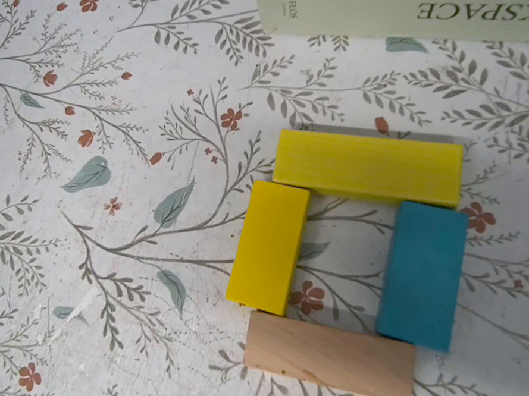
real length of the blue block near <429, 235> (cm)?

around 6.0 centimetres

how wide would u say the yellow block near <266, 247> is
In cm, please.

around 3.0 centimetres

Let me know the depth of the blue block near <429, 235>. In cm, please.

around 18.8 centimetres

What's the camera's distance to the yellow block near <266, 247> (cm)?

around 20.3 centimetres

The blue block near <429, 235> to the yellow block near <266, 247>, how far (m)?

around 0.077 metres

